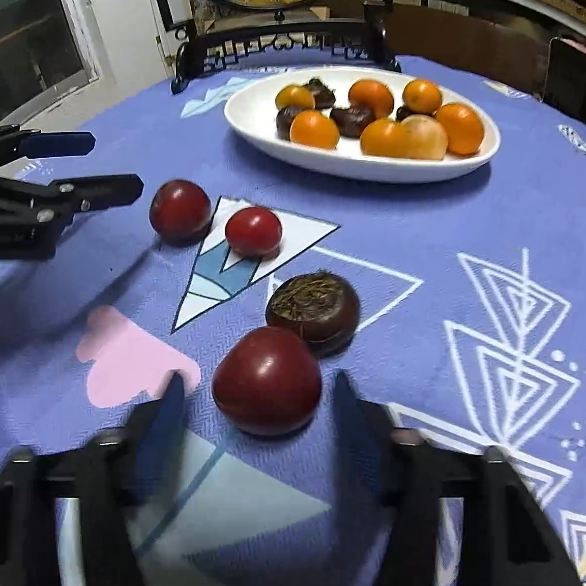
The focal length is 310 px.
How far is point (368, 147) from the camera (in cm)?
18.9
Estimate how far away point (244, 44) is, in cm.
42.7
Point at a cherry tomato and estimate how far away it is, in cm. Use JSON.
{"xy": [254, 231], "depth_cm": 16.3}
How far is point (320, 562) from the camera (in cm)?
8.3
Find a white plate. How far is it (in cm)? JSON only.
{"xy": [251, 109], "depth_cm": 27.4}
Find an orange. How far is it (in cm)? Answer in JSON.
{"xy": [463, 125], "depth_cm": 18.1}
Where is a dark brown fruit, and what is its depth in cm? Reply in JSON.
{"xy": [353, 118], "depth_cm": 22.5}
